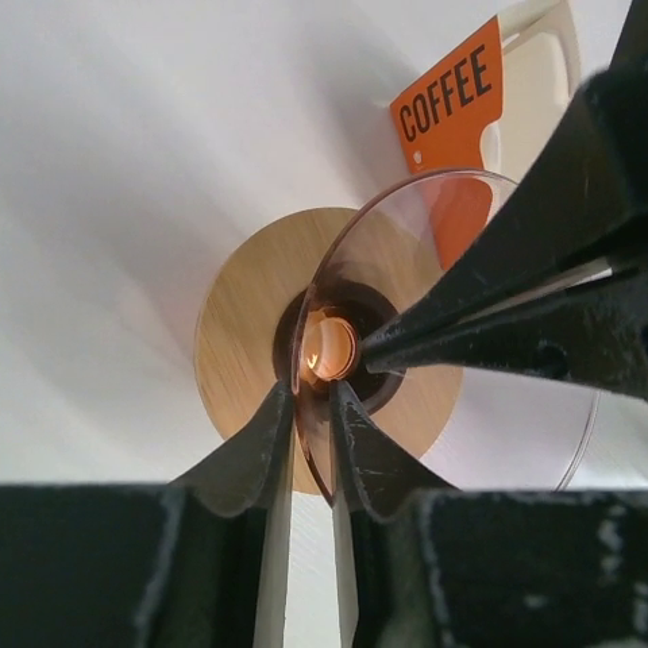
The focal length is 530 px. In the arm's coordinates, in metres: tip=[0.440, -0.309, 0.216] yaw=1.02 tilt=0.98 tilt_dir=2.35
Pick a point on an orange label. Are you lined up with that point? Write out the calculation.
Orange label: at (442, 115)
Going straight down, the gripper lands at: (212, 374)
Gap right in the picture ≈ 0.130 m
Gap up in the picture ≈ 0.161 m
Picture right, in the arm's axes = (cos(yaw), sin(yaw)) = (cos(1.02), sin(1.02)) = (0.523, 0.852)
Picture up, in the arm's axes = (-sin(yaw), cos(yaw)) = (-0.852, 0.523)
Move = gap right × picture right + gap up × picture up = 0.130 × (0.523, 0.852) + 0.161 × (-0.852, 0.523) = (-0.069, 0.195) m
Target = tip + move = (0.440, -0.309) + (-0.069, 0.195) = (0.371, -0.114) m
Distance to move = √((-0.069)² + 0.195²) = 0.207 m
Lined up (within 0.02 m)? 0.207 ≥ 0.02, so no
